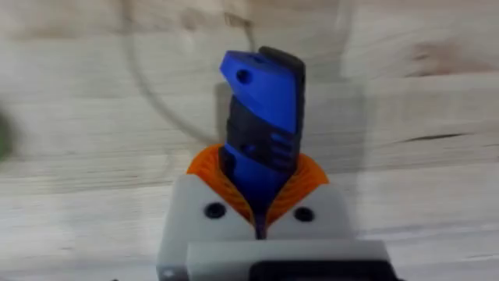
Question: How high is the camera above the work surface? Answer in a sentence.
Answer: The lens's height over the work surface is 219 mm.

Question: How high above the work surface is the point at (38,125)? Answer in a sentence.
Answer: The point at (38,125) is 0 mm above the work surface.

